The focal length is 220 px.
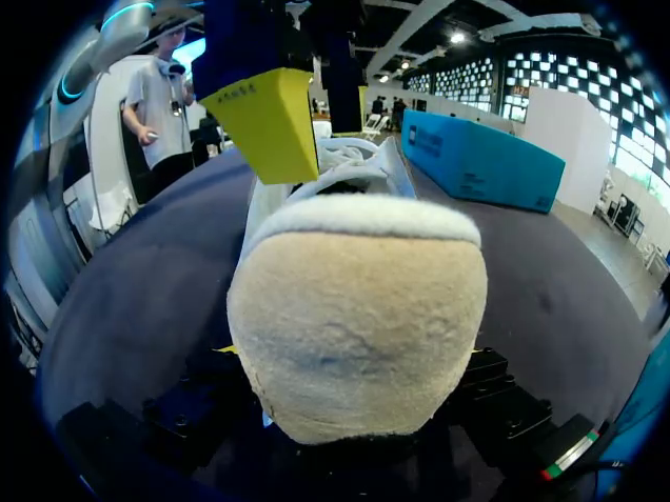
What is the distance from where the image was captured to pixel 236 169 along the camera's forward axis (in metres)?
0.481

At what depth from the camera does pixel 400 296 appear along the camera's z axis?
0.044 meters

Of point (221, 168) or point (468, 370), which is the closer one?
point (468, 370)

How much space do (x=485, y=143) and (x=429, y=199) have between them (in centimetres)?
14.1

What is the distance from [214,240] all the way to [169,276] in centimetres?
7.0

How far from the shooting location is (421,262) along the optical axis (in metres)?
0.045

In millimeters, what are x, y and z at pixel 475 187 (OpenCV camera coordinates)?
(240, -112, 316)

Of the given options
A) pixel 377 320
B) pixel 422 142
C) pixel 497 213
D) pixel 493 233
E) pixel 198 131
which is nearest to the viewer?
pixel 377 320

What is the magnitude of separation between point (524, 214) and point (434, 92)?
23.903 ft

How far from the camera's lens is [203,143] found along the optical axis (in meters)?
2.569

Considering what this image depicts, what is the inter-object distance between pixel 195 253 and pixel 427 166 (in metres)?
0.453

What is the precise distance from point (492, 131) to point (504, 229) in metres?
0.163

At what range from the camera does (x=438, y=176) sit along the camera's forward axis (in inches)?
14.83

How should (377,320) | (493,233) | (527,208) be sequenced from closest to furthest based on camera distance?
1. (377,320)
2. (493,233)
3. (527,208)

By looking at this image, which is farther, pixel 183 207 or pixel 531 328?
pixel 183 207

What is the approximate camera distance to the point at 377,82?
16.959 feet

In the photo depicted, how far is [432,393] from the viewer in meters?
0.050

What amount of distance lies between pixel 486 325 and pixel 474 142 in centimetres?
28.4

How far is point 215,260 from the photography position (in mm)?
204

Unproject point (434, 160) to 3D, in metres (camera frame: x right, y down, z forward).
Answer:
(0.197, -0.184, 0.387)

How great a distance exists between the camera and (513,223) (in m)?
0.274

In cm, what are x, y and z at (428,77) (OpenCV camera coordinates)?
(273.0, -539.2, 479.6)

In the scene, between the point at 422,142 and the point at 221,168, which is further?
the point at 221,168
